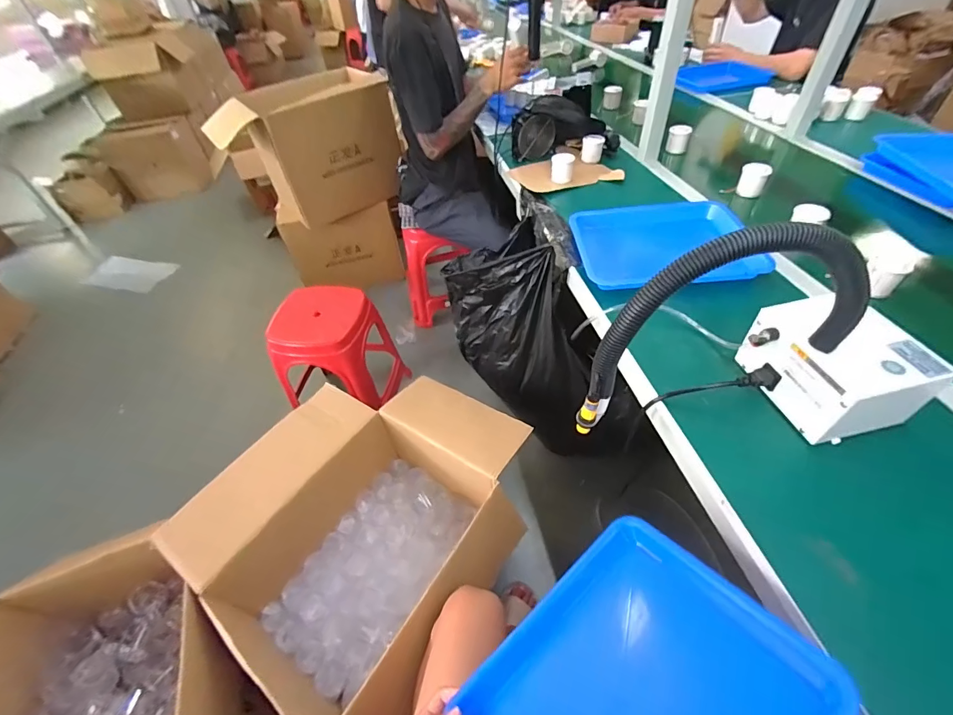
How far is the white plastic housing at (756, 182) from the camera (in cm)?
94.4
